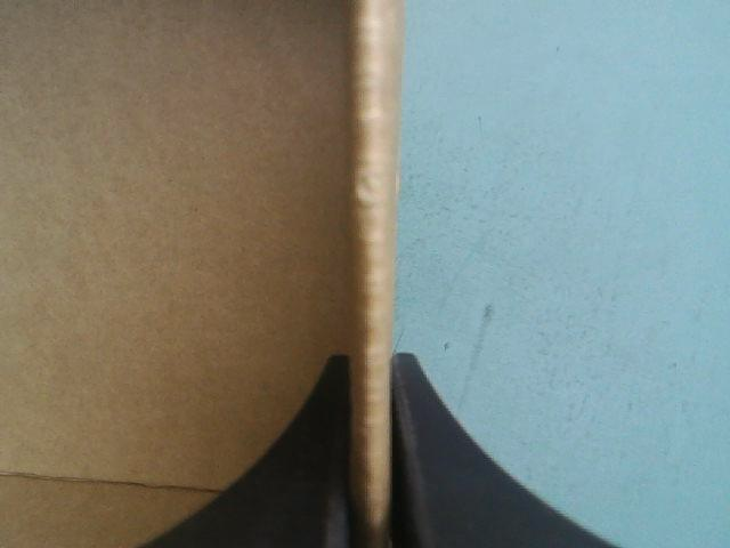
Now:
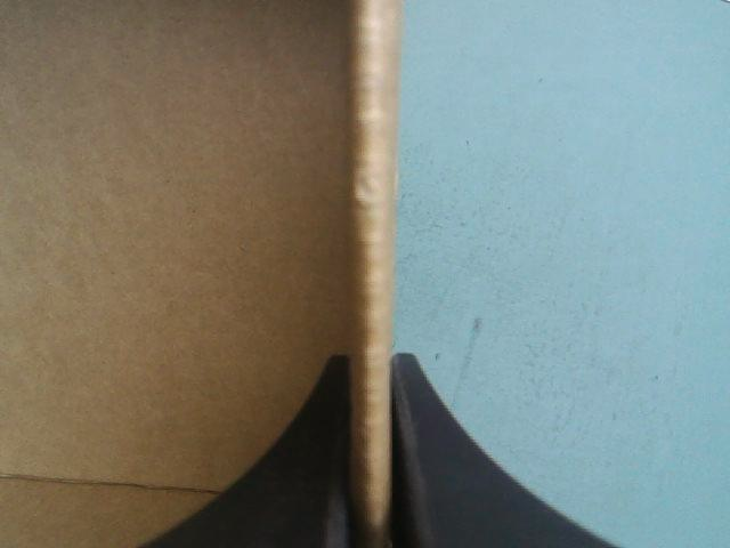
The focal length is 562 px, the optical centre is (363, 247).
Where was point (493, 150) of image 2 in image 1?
[506, 126]
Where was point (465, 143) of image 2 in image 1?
[477, 119]
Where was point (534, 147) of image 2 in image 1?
[549, 123]
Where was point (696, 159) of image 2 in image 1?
[721, 133]
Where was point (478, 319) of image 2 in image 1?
[489, 306]
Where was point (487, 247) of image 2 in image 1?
[499, 230]
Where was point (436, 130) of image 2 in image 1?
[445, 105]
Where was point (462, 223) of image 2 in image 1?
[473, 205]
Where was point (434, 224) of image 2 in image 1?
[443, 206]
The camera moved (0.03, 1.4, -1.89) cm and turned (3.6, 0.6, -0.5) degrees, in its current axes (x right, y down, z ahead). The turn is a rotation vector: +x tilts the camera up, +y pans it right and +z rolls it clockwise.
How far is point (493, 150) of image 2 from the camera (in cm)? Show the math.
Same point in image 1: (506, 126)
Lens distortion: small
Corrected for the turn = (506, 126) rotated by (-3.6, -0.6, 0.5) degrees = (499, 164)
Shift in y = 164 - 150 = 14 px
Pixels from centre = 164 - 247 = -83 px
Depth = (focal length * move down - pixels from centre * move ahead) / shift = (562 * 1.4 - (-83) * (-1.89)) / 14 = (786.8 - 156.87) / 14 = 629.93 / 14 = 45.0 cm
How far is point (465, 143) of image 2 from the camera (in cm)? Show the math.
Same point in image 1: (477, 119)
Lens distortion: small
Corrected for the turn = (477, 119) rotated by (-3.6, -0.6, 0.5) degrees = (470, 157)
Shift in y = 157 - 143 = 14 px
Pixels from centre = 157 - 247 = -90 px
Depth = (focal length * move down - pixels from centre * move ahead) / shift = (562 * 1.4 - (-90) * (-1.89)) / 14 = (786.8 - 170.1) / 14 = 616.7 / 14 = 44.1 cm
